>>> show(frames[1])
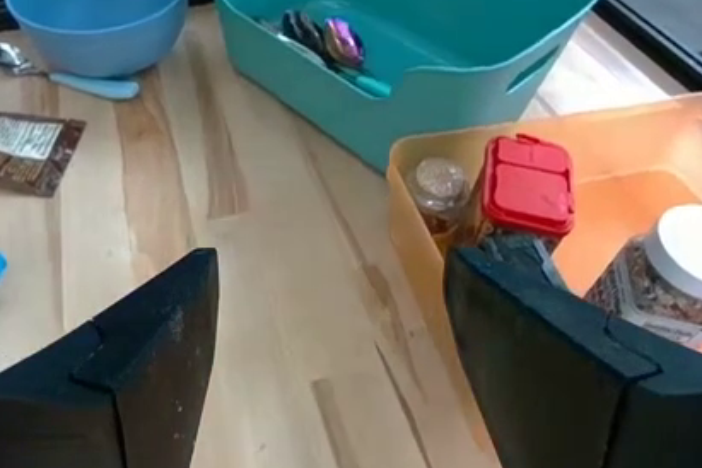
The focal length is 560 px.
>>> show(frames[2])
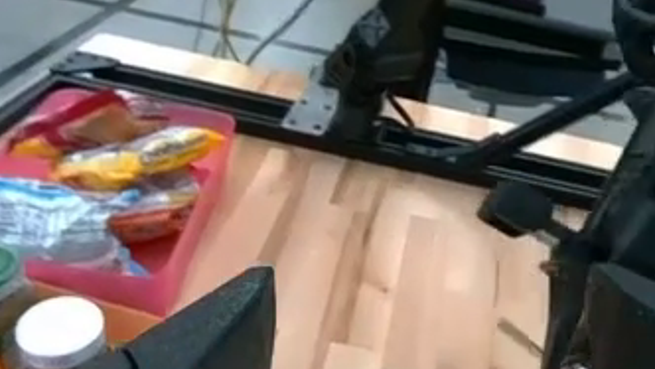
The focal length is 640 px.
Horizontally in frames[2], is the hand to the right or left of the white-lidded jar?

right

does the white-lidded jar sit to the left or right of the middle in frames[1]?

right

